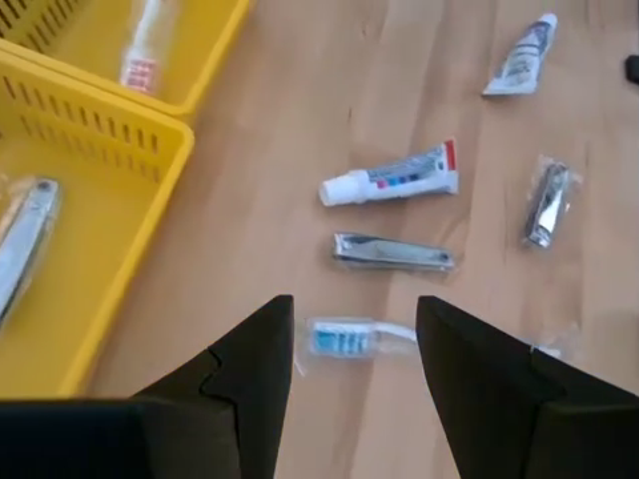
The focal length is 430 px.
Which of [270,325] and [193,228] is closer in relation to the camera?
[270,325]

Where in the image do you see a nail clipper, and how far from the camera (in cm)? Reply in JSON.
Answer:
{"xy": [9, 253], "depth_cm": 20.4}

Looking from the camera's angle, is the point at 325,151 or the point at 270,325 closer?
the point at 270,325

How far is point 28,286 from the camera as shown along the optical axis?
8.20 inches

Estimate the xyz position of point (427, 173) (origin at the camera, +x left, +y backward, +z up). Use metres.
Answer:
(-0.069, -0.273, 0.042)

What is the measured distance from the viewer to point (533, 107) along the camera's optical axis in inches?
13.48

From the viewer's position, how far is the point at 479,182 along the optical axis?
0.999ft

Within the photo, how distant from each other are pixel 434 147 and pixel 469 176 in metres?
0.032

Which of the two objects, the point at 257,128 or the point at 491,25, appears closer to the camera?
the point at 257,128

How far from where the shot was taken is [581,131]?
13.67 inches

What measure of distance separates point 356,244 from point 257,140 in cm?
9.1

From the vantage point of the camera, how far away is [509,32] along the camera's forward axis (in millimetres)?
363

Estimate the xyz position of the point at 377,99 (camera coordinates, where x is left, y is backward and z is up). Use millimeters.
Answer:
(-41, -305, 99)

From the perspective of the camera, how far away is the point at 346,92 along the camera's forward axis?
0.300 m

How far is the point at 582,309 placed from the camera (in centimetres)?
29.3

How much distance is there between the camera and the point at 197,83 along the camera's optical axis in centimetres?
20.7

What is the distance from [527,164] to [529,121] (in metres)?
0.039

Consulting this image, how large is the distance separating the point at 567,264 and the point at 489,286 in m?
0.069
